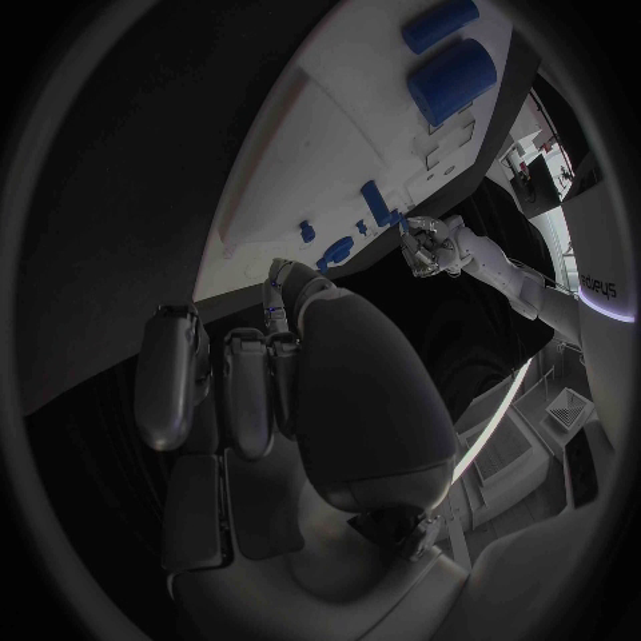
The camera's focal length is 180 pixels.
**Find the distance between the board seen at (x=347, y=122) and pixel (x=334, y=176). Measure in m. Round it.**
Approx. 0.04m.

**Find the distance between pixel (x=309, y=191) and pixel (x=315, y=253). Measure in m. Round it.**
Approx. 0.17m.

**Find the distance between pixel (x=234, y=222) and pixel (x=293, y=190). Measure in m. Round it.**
Approx. 0.04m.

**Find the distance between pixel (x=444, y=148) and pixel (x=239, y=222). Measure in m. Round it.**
Approx. 0.21m.

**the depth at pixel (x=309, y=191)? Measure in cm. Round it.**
Approx. 12cm.

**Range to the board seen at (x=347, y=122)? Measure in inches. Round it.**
Approx. 3in.

